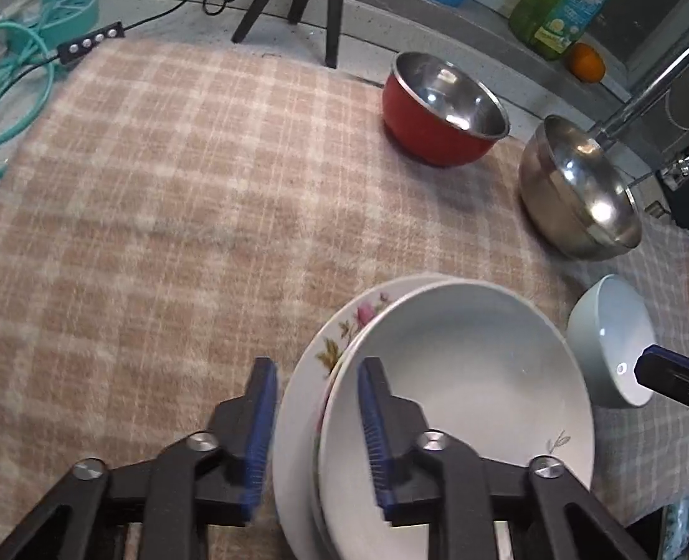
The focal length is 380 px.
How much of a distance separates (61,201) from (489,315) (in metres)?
0.253

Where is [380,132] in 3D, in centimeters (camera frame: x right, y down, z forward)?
(3.0, -11.7, 28.8)

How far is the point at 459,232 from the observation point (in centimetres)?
27.3

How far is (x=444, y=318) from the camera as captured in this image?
7.40 inches

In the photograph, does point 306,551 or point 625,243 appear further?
point 625,243

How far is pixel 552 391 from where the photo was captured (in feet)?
0.675

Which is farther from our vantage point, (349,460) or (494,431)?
(494,431)

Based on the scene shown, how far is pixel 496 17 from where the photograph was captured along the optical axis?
429mm

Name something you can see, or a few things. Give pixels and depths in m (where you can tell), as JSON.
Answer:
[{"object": "floral plate", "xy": [325, 355], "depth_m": 0.176}, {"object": "tap", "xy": [659, 80]}, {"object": "red bowl", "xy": [440, 115]}, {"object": "checked cloth", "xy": [175, 205], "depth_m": 0.201}]

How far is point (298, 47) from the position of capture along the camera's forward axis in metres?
0.352

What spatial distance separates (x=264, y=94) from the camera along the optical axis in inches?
10.33

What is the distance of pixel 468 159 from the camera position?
10.74 inches

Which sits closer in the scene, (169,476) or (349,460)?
(169,476)

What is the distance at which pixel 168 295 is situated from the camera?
18.3 centimetres

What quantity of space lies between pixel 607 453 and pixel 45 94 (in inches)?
22.35

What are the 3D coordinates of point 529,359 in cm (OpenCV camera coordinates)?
(11.2, 4.8, 20.9)

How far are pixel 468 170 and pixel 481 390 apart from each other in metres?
0.190

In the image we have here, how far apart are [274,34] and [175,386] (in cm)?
36.8
